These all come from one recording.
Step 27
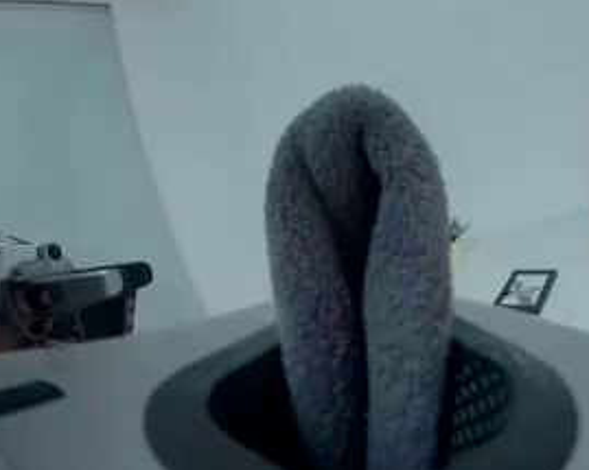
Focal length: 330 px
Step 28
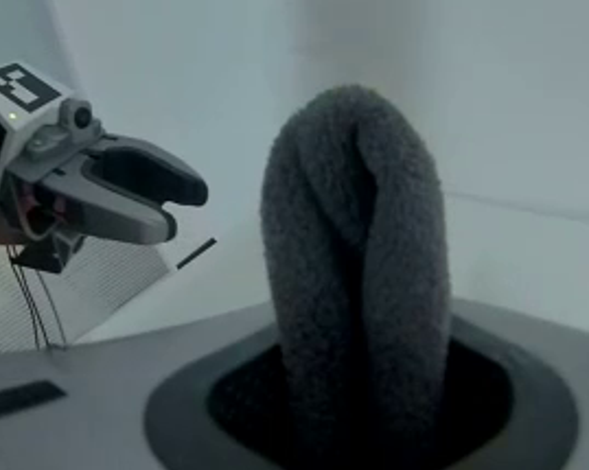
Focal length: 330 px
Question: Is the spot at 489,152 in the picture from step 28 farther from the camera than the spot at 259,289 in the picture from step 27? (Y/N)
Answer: N

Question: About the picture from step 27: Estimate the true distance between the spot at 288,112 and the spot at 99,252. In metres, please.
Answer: 1.04m

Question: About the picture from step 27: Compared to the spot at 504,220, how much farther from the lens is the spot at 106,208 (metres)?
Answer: 0.58m

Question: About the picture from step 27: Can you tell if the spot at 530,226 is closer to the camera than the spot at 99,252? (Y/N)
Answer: Y

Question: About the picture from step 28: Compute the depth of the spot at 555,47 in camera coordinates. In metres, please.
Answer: 0.28m

